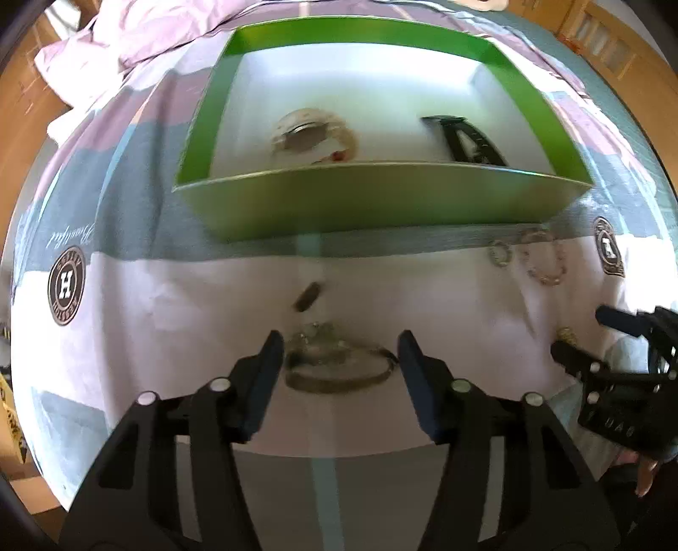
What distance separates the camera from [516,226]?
0.606 ft

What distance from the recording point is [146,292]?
15.8 centimetres

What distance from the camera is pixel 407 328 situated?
6.33 inches

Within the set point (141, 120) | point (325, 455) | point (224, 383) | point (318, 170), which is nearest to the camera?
point (224, 383)

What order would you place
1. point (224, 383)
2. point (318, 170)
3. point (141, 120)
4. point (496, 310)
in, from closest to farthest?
point (224, 383) → point (318, 170) → point (496, 310) → point (141, 120)

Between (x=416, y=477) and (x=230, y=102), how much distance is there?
0.317 meters

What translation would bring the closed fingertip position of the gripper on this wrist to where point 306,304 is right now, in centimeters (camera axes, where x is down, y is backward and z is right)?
(-1.3, -3.1, -2.0)

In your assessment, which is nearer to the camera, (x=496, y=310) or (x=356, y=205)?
(x=356, y=205)

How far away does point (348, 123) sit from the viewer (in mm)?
208

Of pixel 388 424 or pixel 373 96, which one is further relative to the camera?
pixel 373 96

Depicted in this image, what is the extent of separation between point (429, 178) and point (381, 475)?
182 millimetres

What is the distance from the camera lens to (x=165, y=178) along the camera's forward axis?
18.7 cm

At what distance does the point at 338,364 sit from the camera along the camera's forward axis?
0.503ft

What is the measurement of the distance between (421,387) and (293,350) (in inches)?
3.65

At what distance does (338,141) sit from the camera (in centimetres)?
18.7

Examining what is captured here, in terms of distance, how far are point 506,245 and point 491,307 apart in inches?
2.18

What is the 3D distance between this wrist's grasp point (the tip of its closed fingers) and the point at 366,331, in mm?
34

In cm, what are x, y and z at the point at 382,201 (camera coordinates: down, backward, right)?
(-3.9, -14.2, 2.5)

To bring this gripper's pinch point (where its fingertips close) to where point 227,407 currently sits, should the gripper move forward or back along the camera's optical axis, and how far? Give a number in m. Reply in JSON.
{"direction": "back", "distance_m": 0.063}

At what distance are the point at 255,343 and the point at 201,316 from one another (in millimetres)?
43

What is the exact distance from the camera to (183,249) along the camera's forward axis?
169mm

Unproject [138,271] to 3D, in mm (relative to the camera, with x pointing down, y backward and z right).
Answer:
(1, -161, -157)

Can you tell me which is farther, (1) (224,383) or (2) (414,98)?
(2) (414,98)

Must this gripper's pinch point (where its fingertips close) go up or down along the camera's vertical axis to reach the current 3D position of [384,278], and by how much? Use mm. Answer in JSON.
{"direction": "up", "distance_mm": 29}

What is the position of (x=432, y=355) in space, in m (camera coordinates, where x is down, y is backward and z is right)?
(0.056, -0.156, 0.061)

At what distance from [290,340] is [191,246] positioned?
10.1cm

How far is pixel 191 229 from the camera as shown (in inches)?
6.87
